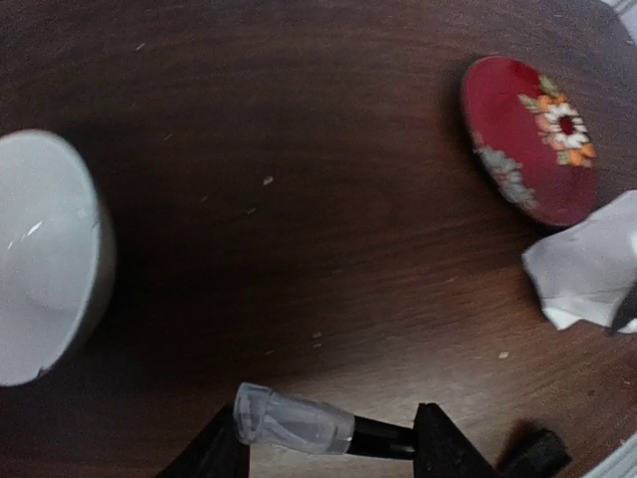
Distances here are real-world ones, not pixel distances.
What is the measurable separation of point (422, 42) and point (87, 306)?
0.978 ft

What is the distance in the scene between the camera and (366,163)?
0.688ft

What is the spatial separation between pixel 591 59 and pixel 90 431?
0.655 m

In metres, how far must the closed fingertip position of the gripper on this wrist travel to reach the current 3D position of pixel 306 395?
0.090

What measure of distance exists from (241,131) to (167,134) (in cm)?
4.8

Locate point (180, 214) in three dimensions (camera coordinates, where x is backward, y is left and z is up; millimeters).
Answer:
(-181, 85, 20)

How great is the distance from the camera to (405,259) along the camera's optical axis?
0.203 m

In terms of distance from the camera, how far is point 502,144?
0.228 m

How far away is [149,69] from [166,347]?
0.188m

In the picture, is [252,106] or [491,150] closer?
[252,106]

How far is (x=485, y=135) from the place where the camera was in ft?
0.732

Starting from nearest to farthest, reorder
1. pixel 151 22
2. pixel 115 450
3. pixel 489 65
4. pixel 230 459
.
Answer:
pixel 230 459, pixel 115 450, pixel 151 22, pixel 489 65

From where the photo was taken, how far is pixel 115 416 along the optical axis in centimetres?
15.3

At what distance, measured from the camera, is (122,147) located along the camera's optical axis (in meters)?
0.180

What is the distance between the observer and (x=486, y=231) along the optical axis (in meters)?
0.219

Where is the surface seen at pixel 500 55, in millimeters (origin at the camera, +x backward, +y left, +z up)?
(-263, -169, 190)

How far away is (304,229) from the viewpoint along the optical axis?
194mm

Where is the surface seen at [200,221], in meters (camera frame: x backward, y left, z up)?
(-0.183, 0.073, 0.016)

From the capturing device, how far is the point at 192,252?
0.179 metres

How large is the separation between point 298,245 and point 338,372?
3.03 inches

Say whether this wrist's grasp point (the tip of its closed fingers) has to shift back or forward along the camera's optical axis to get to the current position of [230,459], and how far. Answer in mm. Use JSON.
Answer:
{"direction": "back", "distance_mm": 22}

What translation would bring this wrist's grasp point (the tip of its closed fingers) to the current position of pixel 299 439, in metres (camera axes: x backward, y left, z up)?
(0.015, 0.009, 0.003)

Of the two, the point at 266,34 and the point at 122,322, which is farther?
the point at 266,34

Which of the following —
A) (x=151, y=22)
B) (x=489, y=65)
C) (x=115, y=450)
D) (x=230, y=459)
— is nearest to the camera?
(x=230, y=459)

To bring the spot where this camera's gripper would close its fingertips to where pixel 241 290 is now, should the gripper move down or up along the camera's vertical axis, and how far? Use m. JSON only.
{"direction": "up", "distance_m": 0.030}

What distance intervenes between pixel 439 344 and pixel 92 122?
0.896 feet
